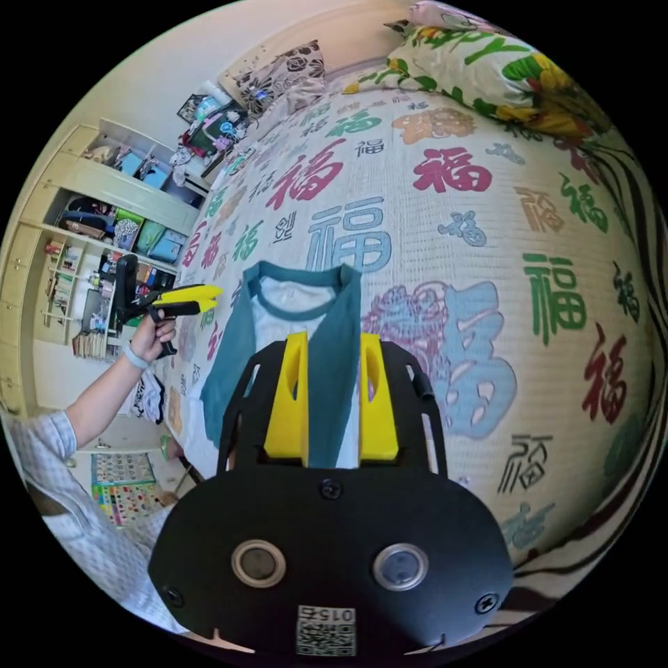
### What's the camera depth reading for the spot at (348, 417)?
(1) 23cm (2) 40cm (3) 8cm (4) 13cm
(1)

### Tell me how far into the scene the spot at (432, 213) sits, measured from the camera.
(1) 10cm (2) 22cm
(2)

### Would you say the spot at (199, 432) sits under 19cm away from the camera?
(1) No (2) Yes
(1)

